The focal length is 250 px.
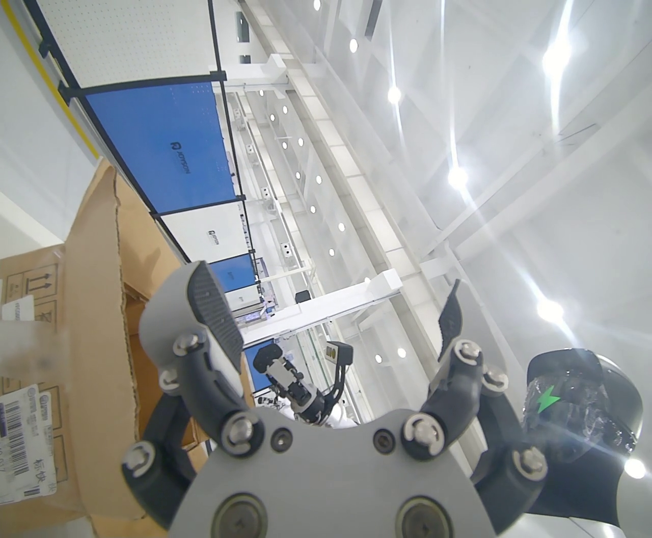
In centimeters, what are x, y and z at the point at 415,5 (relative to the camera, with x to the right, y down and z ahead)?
(144.8, -467.2, 394.6)

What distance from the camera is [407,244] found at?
18.222ft

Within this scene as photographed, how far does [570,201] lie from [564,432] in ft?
13.64

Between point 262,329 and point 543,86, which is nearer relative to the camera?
point 543,86

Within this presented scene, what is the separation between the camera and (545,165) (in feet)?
10.89

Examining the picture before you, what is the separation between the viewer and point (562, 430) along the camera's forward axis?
35.0 centimetres

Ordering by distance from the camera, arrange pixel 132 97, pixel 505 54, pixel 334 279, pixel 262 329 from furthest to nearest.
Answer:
1. pixel 334 279
2. pixel 262 329
3. pixel 505 54
4. pixel 132 97

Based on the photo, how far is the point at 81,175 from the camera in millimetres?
1678

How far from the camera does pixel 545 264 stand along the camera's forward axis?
358.6 centimetres

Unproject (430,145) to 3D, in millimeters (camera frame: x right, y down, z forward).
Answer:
(1869, -2381, 4626)

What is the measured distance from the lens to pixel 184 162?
2424 millimetres

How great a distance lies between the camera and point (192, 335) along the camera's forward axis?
8.0cm

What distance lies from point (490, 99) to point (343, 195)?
3.59 m

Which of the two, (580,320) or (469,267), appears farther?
(469,267)

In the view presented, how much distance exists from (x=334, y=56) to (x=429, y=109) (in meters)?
3.27

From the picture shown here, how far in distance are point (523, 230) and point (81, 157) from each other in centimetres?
531.5

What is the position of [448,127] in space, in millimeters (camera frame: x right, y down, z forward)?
(2057, -2534, 4248)

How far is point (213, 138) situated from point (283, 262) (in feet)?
15.15

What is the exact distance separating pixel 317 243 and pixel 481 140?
4914mm

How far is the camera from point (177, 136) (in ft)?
7.15

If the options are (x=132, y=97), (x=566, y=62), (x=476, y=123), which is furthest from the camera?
(x=476, y=123)

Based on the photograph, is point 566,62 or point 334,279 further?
point 334,279

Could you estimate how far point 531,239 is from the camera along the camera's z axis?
144.36 inches
